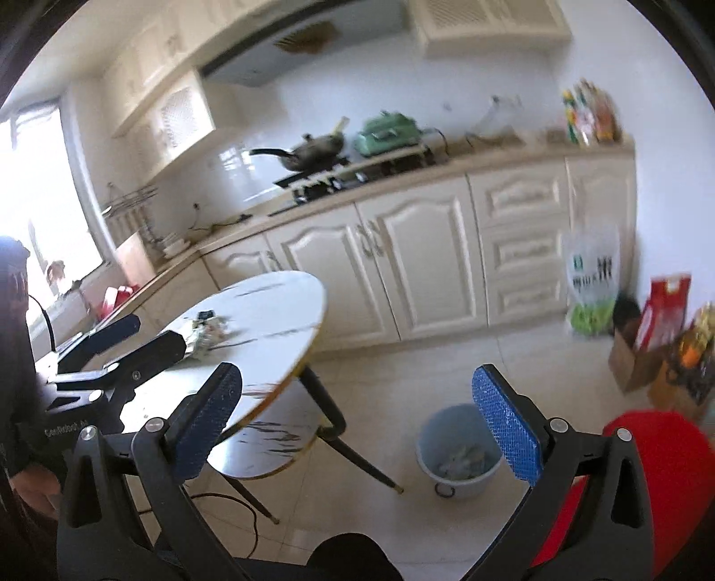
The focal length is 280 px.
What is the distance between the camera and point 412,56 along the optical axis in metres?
0.931

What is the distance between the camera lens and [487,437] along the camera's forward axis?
645 millimetres

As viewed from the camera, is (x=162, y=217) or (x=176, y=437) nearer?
(x=176, y=437)

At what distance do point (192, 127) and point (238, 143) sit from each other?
0.327 m

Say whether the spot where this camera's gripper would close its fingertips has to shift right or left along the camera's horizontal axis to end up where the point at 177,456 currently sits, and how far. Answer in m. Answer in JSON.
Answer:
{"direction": "left", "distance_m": 0.054}

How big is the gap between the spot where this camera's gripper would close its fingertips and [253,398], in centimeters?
25.1

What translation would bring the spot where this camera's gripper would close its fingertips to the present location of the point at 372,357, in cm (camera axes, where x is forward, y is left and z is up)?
(116.2, -7.4, -29.6)

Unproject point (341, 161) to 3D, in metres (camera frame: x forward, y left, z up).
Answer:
(1.038, 0.059, 0.514)

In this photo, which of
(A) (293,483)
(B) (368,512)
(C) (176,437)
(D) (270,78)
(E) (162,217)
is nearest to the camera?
(C) (176,437)

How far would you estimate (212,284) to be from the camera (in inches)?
47.49

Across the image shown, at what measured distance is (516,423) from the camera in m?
0.071

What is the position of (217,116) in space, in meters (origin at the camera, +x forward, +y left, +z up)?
(1.032, 0.675, 0.833)

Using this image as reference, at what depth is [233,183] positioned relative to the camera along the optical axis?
1448mm

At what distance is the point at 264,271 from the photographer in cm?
115.4

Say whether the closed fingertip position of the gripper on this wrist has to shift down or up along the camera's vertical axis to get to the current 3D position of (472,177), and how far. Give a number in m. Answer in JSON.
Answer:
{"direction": "up", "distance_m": 0.391}

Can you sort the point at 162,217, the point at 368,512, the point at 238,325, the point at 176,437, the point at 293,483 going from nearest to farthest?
the point at 176,437 < the point at 238,325 < the point at 368,512 < the point at 293,483 < the point at 162,217

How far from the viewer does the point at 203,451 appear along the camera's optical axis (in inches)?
2.80

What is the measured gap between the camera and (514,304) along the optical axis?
1.004 meters

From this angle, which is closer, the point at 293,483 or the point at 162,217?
the point at 293,483

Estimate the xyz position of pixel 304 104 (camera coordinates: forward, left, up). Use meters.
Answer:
(1.150, 0.258, 0.919)

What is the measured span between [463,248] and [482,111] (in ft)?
2.384

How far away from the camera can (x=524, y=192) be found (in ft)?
2.501

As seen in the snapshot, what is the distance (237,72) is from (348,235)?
908 mm

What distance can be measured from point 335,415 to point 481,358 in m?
0.818

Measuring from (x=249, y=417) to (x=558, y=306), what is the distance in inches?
47.47

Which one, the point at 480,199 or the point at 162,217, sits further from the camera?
the point at 162,217

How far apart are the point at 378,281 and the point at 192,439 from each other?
3.358ft
